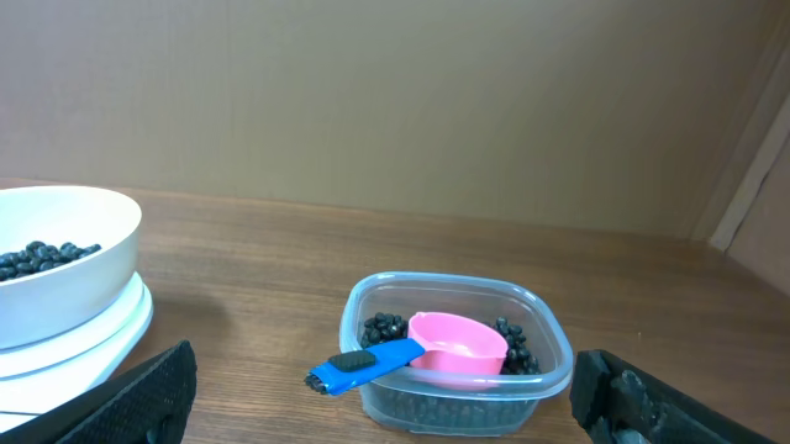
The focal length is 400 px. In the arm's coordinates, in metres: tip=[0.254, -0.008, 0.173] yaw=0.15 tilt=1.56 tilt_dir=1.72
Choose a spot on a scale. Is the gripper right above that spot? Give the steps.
Scale: pixel (56, 368)
Spot straight below the gripper: below the image
Offset right in the image ≈ -0.219 m
Offset up in the image ≈ 0.134 m
Image right, in the arm's axes = (cos(yaw), sin(yaw)) = (cos(0.15), sin(0.15)) = (0.989, 0.149)
Image up, in the arm's axes = (-sin(yaw), cos(yaw)) = (-0.149, 0.989)
Move = offset right × image right + offset up × image up = -0.219 × (0.989, 0.149) + 0.134 × (-0.149, 0.989) = (-0.237, 0.100) m
Target = tip + move = (0.254, -0.008) + (-0.237, 0.100) = (0.017, 0.092) m
Length of the move = √((-0.237)² + 0.100²) = 0.257 m
Lined up (within 0.02 m)? 0.257 ≥ 0.02, so no
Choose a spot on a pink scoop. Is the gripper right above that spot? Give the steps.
Pink scoop: pixel (442, 337)
Spot straight below the gripper: below the image
Offset right in the image ≈ 0.055 m
Offset up in the image ≈ 0.183 m
Image right, in the arm's axes = (cos(yaw), sin(yaw)) = (cos(0.15), sin(0.15)) = (0.989, 0.149)
Image up, in the arm's axes = (-sin(yaw), cos(yaw)) = (-0.149, 0.989)
Move = offset right × image right + offset up × image up = 0.055 × (0.989, 0.149) + 0.183 × (-0.149, 0.989) = (0.027, 0.189) m
Target = tip + move = (0.254, -0.008) + (0.027, 0.189) = (0.281, 0.181) m
Length of the move = √(0.027² + 0.189²) = 0.191 m
Lined up (within 0.02 m)? 0.191 ≥ 0.02, so no
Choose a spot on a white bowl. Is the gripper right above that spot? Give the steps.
White bowl: pixel (87, 216)
Spot straight below the gripper: below the image
Offset right in the image ≈ -0.274 m
Offset up in the image ≈ 0.261 m
Image right, in the arm's axes = (cos(yaw), sin(yaw)) = (cos(0.15), sin(0.15)) = (0.989, 0.149)
Image up, in the arm's axes = (-sin(yaw), cos(yaw)) = (-0.149, 0.989)
Move = offset right × image right + offset up × image up = -0.274 × (0.989, 0.149) + 0.261 × (-0.149, 0.989) = (-0.310, 0.217) m
Target = tip + move = (0.254, -0.008) + (-0.310, 0.217) = (-0.056, 0.209) m
Length of the move = √((-0.310)² + 0.217²) = 0.378 m
Lined up (within 0.02 m)? 0.378 ≥ 0.02, so no
